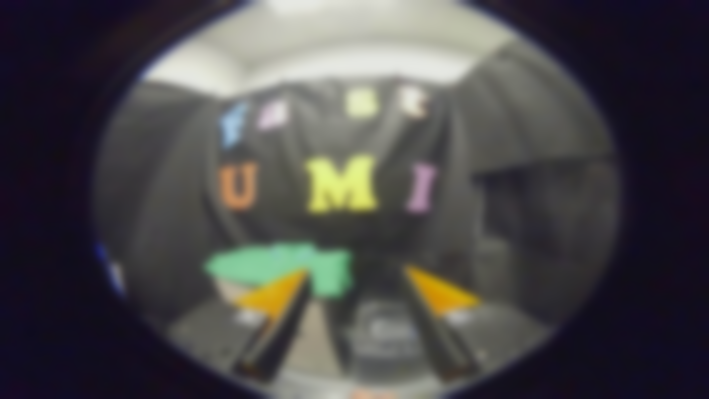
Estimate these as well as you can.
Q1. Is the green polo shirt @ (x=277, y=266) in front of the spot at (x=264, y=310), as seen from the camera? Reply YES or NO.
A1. NO

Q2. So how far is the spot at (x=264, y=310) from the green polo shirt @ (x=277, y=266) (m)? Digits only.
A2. 0.445

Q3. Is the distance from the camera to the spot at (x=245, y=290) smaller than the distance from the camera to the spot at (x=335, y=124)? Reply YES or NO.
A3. YES

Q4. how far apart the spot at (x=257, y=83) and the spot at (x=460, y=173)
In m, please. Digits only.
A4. 1.607

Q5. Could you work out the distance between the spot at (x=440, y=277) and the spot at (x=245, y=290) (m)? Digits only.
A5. 0.637

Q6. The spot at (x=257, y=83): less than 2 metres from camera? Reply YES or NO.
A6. YES

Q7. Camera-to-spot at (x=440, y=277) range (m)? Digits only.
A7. 0.560

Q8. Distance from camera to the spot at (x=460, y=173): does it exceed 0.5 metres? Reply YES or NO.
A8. YES

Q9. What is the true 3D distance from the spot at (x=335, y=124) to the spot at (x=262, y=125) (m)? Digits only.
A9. 0.490

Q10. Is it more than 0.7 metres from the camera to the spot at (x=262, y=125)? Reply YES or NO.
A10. YES

